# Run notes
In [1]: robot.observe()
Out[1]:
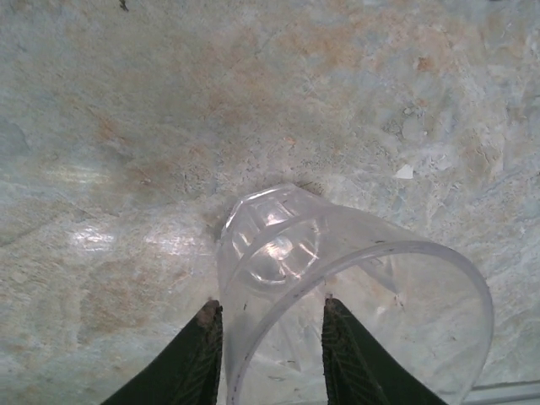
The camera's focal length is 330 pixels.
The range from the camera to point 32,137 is 12.8 cm.
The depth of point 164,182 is 14.8 cm.
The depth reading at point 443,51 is 16.5 cm.
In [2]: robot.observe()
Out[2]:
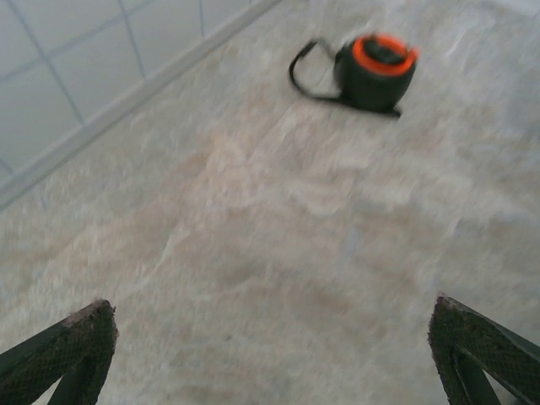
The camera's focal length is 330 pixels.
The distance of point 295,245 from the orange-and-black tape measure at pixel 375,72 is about 13.5 cm.
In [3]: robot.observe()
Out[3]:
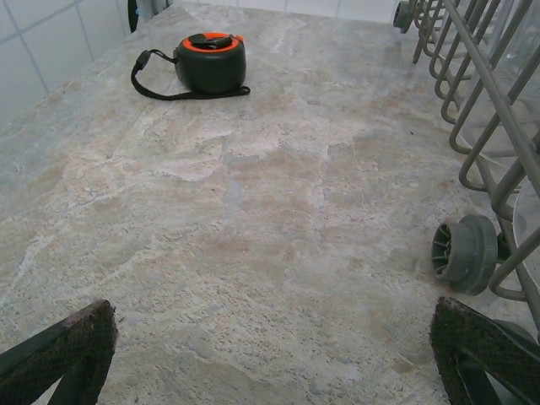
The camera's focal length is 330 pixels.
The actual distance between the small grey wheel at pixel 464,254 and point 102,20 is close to 45.8 cm.
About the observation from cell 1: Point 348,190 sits 17.5 cm from the camera.
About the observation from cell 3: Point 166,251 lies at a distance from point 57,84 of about 29.4 cm.
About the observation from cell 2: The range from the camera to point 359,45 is 24.2 cm.
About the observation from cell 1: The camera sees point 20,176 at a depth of 13.2 cm.
